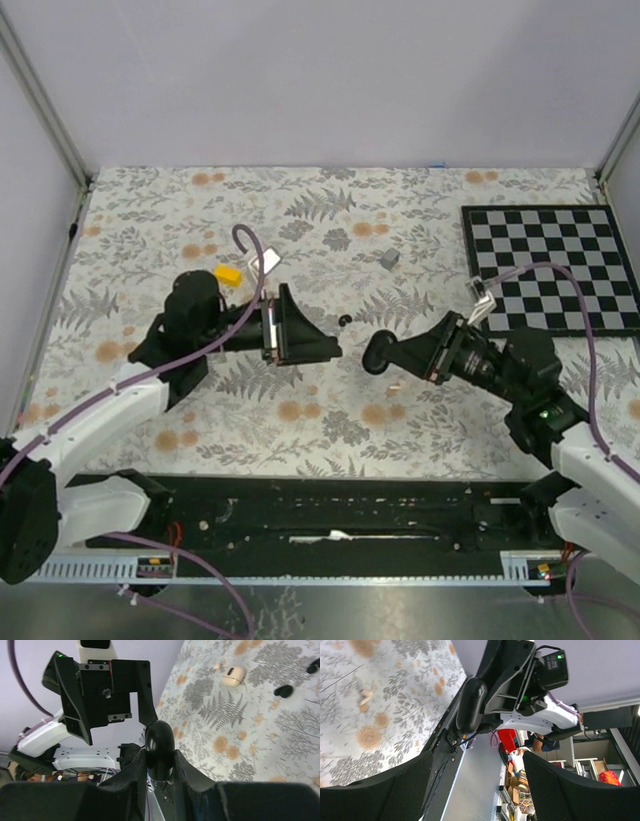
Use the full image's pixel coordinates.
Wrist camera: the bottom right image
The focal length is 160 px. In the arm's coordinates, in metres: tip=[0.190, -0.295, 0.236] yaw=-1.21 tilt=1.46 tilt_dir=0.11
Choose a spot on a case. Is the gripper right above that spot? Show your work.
Case: at (471, 704)
Going straight down, the gripper lands at: (340, 771)
Offset right in the image ≈ -0.002 m
Offset up in the image ≈ 0.054 m
Image right, in the arm's axes = (cos(yaw), sin(yaw)) = (cos(-1.21), sin(-1.21)) = (0.353, -0.936)
Image up, in the arm's axes = (-sin(yaw), cos(yaw)) = (0.936, 0.353)
Move = offset right × image right + offset up × image up = -0.002 × (0.353, -0.936) + 0.054 × (0.936, 0.353) = (0.050, 0.021) m
Target = tip + move = (0.190, -0.295) + (0.050, 0.021) = (0.240, -0.274) m
Length of the move = √(0.050² + 0.021²) = 0.054 m
Lined up (within 0.02 m)? 0.054 ≥ 0.02, so no
